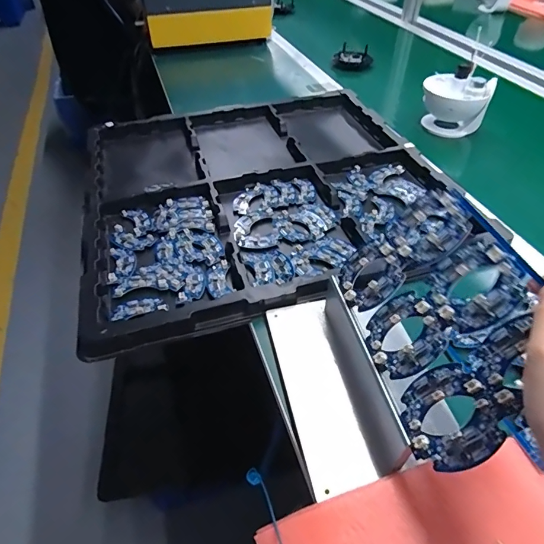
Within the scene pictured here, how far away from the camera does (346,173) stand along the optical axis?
2.126ft

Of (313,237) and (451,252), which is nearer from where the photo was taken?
(451,252)

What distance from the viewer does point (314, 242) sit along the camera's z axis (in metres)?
0.53

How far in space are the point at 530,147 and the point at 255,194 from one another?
522 mm

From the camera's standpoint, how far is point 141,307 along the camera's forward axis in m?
0.45

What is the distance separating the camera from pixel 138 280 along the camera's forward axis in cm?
48.1

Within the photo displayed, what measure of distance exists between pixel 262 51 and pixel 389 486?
1.10 meters

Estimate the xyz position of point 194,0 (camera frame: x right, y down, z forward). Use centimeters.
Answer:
(-19.9, -69.8, 101.6)

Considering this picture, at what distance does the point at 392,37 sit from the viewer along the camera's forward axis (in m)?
1.34

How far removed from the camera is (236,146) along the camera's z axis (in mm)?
726

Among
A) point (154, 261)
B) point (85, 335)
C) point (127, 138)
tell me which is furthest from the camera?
point (127, 138)

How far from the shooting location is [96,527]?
3.038 ft

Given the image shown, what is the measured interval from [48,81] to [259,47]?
1.62 metres

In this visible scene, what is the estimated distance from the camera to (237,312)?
441mm

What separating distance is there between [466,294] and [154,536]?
95.1cm

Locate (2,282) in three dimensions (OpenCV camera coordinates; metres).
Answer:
(-0.952, 0.037, 1.392)

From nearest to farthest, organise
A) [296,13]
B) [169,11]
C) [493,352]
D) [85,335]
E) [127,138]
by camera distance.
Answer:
[493,352] < [85,335] < [127,138] < [169,11] < [296,13]

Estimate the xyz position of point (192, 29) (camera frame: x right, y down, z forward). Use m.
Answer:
(-0.213, -0.652, 1.061)

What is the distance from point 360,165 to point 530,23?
1403 millimetres

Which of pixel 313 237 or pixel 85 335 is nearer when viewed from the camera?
pixel 85 335

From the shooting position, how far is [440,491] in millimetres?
307

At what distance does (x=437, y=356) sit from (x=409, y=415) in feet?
0.16

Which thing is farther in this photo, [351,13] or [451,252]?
[351,13]
